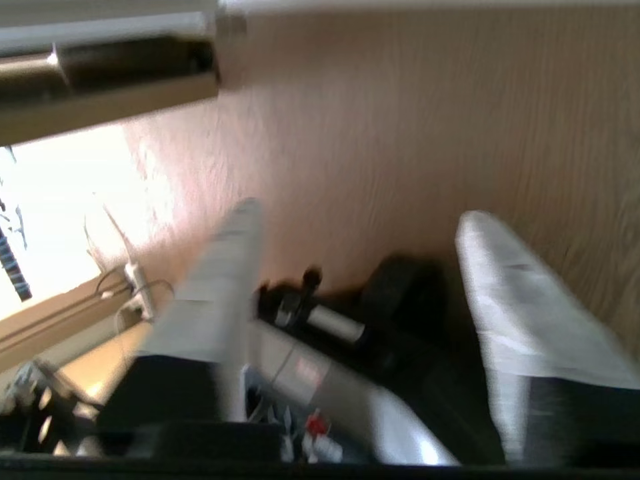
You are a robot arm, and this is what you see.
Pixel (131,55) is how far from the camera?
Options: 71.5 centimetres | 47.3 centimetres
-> 71.5 centimetres
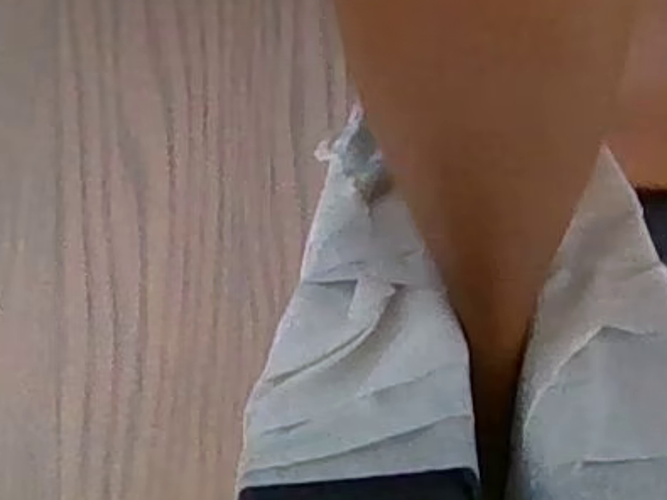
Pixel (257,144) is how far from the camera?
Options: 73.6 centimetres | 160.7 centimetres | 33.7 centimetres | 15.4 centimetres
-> 33.7 centimetres
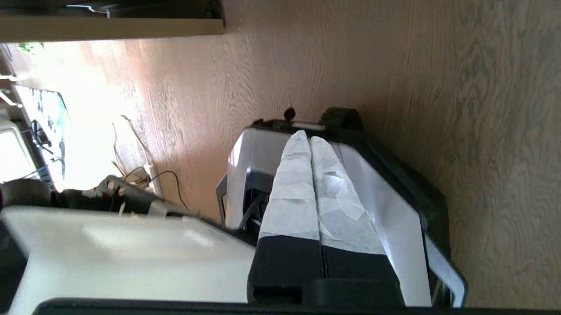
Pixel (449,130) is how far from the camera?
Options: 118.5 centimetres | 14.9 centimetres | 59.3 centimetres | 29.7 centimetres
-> 59.3 centimetres
